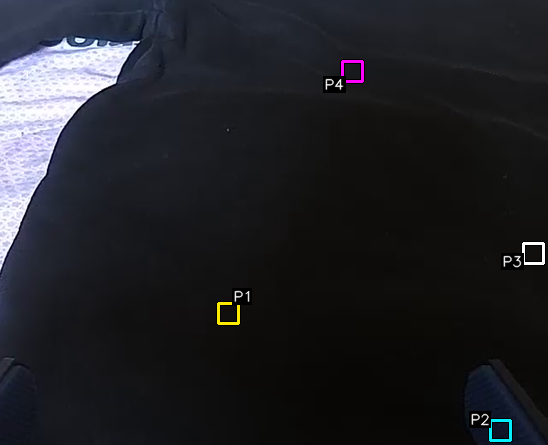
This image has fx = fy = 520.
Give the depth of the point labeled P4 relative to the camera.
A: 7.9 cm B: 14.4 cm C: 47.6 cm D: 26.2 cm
D
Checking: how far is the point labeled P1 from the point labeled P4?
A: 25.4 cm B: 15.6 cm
B
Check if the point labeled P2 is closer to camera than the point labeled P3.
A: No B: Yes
B
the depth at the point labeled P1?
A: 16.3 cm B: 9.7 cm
A
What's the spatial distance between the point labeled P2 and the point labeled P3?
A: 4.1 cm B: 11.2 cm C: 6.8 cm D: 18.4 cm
B
